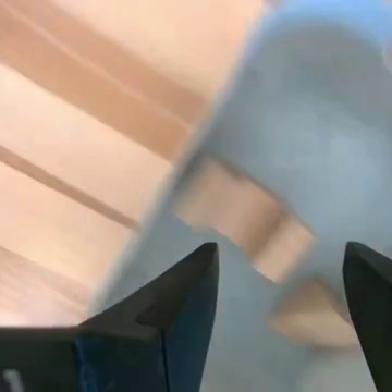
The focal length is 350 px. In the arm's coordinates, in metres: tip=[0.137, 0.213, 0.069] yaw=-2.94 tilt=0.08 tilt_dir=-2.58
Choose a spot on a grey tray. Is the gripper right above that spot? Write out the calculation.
Grey tray: at (353, 163)
Spot straight below the gripper: (254, 181)
Error right in the image ≈ 0.055 m
Error up in the image ≈ 0.008 m
Image right, in the arm's axes = (cos(yaw), sin(yaw)) = (cos(-2.94), sin(-2.94)) = (-0.980, -0.200)
Image up, in the arm's axes = (-sin(yaw), cos(yaw)) = (0.200, -0.980)
Move = error right × image right + error up × image up = 0.055 × (-0.980, -0.200) + 0.008 × (0.200, -0.980) = (-0.052, -0.019) m
Goal = tip + move = (0.137, 0.213) + (-0.052, -0.019) = (0.085, 0.194) m
Distance to move = √((-0.052)² + (-0.019)²) = 0.055 m
Lined up (within 0.02 m)? 0.055 ≥ 0.02, so no
